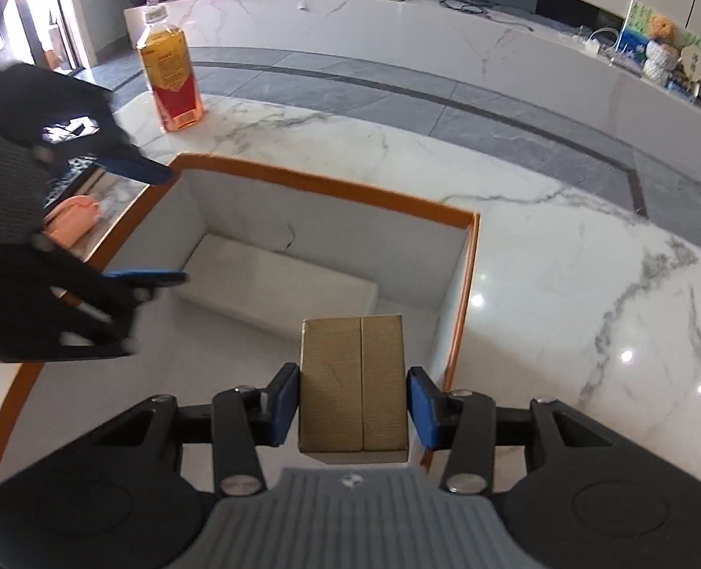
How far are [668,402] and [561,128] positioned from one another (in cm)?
131.4

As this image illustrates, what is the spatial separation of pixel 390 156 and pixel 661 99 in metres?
1.41

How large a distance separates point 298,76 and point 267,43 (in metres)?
0.41

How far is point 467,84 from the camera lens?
54.42 inches

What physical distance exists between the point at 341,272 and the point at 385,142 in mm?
234

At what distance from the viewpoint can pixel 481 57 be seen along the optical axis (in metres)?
1.26

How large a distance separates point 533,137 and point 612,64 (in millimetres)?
500

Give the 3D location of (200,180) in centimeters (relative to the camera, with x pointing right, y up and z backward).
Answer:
(-11.0, 7.6, -26.1)

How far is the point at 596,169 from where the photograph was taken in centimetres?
109.2

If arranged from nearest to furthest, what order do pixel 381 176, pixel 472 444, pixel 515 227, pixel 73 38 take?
pixel 472 444
pixel 515 227
pixel 381 176
pixel 73 38

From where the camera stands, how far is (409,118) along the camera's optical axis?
1204 millimetres

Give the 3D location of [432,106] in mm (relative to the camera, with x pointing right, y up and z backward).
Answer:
(295, 640, -1256)

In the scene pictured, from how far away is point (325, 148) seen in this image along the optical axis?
1.431 ft

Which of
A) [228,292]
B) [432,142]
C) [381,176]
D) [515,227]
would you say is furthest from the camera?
[432,142]

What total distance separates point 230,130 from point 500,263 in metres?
0.37

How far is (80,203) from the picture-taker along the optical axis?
0.34 metres

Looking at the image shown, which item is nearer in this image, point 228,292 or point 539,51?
point 228,292

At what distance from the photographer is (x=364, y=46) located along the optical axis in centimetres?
143.4

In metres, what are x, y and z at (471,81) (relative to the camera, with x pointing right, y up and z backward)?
(0.494, 0.833, -1.363)

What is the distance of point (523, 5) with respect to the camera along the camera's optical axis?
121.8 centimetres

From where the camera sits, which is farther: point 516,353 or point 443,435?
point 516,353

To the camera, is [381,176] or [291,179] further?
[381,176]

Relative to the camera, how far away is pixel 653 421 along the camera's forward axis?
0.798ft
